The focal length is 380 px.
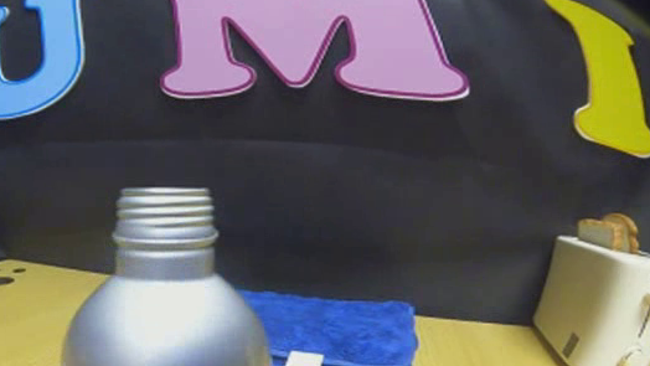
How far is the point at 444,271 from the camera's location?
46.0 cm

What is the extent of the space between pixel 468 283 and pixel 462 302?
0.031 meters

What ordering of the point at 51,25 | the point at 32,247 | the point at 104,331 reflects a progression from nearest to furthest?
the point at 104,331 < the point at 51,25 < the point at 32,247

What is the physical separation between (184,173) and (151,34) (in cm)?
22.4

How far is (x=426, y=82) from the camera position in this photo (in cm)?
41.8

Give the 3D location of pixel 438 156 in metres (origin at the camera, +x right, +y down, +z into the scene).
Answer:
(0.144, -0.046, 0.436)

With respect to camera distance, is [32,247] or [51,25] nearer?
[51,25]

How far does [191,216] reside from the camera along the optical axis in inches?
3.95

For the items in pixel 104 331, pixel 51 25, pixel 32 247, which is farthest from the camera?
pixel 32 247

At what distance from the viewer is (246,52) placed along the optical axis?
0.423m

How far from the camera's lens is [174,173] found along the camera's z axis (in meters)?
0.459

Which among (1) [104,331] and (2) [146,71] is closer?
(1) [104,331]

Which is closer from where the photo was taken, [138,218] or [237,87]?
[138,218]

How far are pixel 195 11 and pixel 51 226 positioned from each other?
459 mm

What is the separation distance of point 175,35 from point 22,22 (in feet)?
0.880

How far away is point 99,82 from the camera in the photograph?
43.0 centimetres

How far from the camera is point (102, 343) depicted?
0.252ft

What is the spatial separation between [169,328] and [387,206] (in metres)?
0.387

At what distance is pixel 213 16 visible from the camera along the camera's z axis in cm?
41.1

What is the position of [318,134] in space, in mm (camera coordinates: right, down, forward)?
(-4, -65, 442)

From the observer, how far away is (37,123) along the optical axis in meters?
0.443

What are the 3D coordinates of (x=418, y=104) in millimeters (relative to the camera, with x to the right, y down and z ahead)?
(124, -113, 425)

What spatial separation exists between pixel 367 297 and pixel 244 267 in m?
0.174
